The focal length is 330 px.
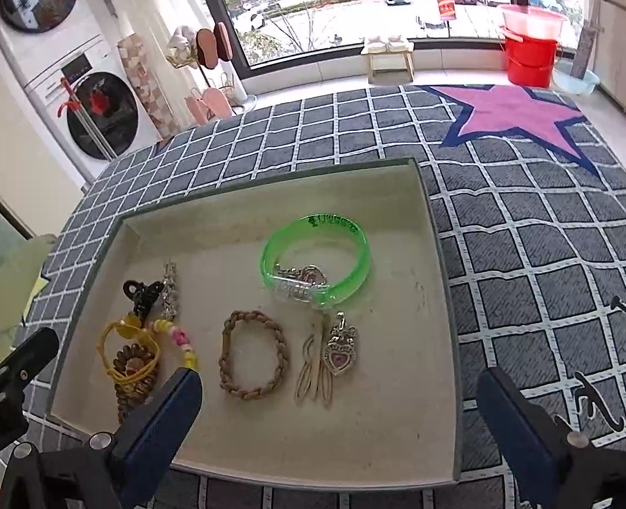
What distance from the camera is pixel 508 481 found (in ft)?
0.363

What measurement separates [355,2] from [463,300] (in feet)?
6.402

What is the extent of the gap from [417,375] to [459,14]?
6.689 ft

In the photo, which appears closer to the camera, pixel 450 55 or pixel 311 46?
pixel 450 55

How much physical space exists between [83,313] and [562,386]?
1.183 feet

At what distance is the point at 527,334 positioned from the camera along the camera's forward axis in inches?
6.09

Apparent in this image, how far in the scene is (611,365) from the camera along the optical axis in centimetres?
12.2

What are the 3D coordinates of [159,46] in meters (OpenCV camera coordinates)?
(-0.909, -1.214, 1.454)

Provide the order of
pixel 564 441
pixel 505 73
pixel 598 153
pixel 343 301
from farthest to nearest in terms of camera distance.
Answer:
pixel 505 73
pixel 598 153
pixel 343 301
pixel 564 441

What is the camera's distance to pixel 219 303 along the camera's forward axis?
0.229 metres

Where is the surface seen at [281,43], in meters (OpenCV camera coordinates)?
(-0.217, -1.307, 1.707)

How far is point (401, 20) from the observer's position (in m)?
1.482

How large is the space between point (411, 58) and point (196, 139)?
5.503 ft

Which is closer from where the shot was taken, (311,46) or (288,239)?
(288,239)

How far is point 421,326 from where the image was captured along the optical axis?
17.9cm

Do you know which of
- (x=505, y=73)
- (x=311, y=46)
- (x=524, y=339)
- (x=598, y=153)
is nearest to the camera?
(x=524, y=339)

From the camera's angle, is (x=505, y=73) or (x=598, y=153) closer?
(x=598, y=153)

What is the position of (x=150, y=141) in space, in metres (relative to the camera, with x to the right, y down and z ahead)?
(-0.959, -0.676, 1.667)

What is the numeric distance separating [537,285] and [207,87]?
1996 mm

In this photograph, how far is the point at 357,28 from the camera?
1575 mm

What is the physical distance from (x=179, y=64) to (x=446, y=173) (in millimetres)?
1846

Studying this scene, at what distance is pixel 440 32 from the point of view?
1.478 m

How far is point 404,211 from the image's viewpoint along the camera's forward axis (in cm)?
23.5
